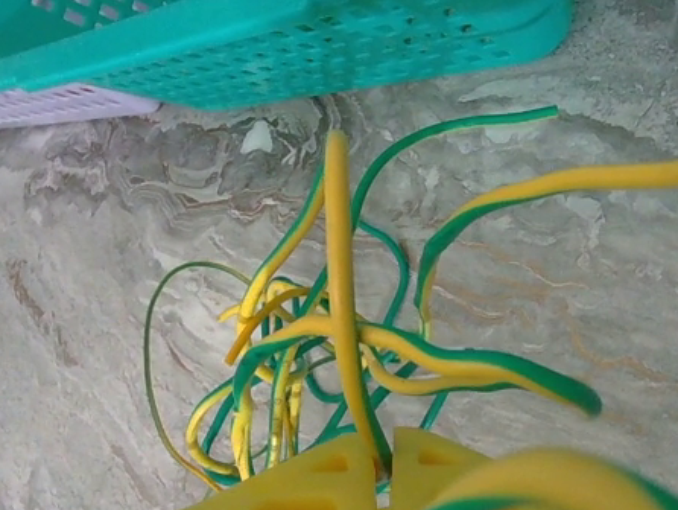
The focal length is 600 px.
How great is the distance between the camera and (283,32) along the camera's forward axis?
0.613 ft

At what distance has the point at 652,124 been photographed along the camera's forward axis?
7.20 inches

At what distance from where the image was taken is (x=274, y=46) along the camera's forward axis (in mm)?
201

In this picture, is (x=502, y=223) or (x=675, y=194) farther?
(x=502, y=223)

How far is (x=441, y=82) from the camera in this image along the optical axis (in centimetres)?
23.7

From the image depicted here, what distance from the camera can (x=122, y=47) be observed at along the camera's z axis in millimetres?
179

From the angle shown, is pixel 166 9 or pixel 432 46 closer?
pixel 166 9

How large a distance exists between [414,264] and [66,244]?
0.821 ft

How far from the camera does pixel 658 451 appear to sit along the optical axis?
0.529 feet

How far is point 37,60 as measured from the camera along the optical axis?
8.35 inches

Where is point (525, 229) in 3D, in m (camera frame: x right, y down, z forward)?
(0.064, -0.009, 0.201)

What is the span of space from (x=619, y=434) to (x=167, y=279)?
22.3 centimetres

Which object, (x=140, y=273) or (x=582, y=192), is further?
(x=140, y=273)

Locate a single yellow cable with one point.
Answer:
[339,268]

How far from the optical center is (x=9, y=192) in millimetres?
442

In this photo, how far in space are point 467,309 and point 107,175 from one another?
256mm

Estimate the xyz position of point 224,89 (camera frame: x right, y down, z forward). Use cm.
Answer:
(-5.0, -7.3, 26.3)

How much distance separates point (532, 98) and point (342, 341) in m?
0.16
